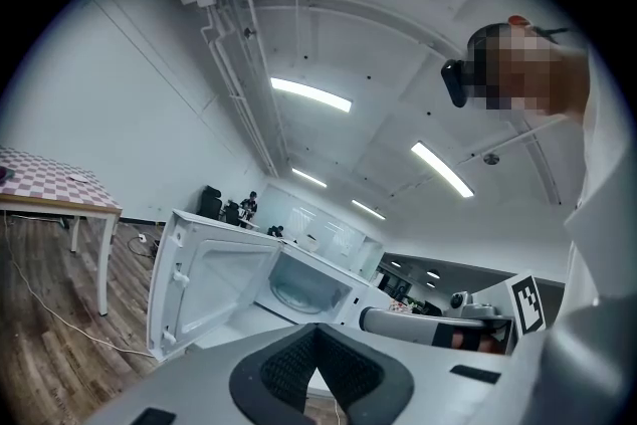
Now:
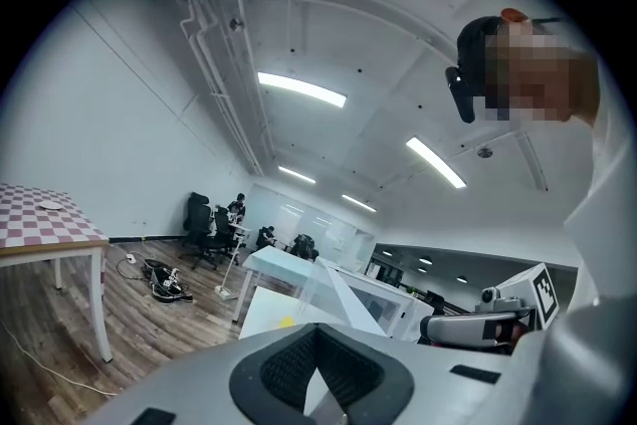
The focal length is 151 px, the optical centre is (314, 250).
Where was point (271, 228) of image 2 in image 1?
[281, 228]
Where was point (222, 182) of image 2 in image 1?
[237, 179]
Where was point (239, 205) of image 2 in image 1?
[252, 202]
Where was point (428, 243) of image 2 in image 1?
[435, 255]
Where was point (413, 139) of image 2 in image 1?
[418, 144]
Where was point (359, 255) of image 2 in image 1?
[366, 263]
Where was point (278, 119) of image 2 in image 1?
[294, 123]
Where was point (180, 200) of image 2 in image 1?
[195, 192]
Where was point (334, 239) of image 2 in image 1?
[341, 244]
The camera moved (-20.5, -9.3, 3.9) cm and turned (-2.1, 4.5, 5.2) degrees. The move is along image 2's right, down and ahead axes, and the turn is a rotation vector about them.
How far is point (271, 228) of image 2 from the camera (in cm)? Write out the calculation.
Match in image 1: (281, 228)
Lens distortion: small
Corrected for the turn = (281, 228) rotated by (2.1, -4.5, -5.2) degrees = (266, 226)
Disparity in x = 266 − 271 = -5 px, too small to triangulate
Depth by eye ≈ 527.1 cm
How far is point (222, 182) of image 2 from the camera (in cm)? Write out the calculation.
Match in image 1: (237, 179)
Lens distortion: too large to triangulate
Depth by eye ≈ 365.9 cm
